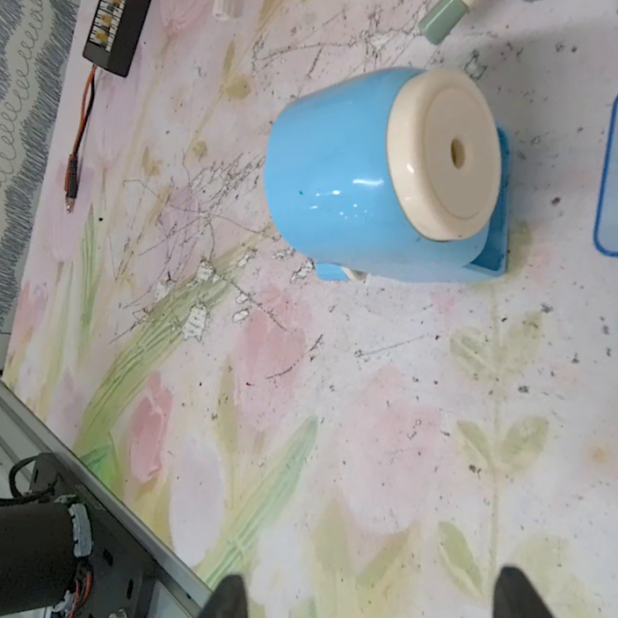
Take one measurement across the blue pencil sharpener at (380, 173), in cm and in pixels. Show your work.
True size ≈ 8.0 cm
Endpoints: (264, 172), (507, 176)
Apparent size = √((507 − 264)² + (176 − 172)²) = 243 px
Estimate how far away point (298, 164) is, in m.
0.19
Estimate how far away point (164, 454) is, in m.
0.38
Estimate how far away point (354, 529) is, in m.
0.26
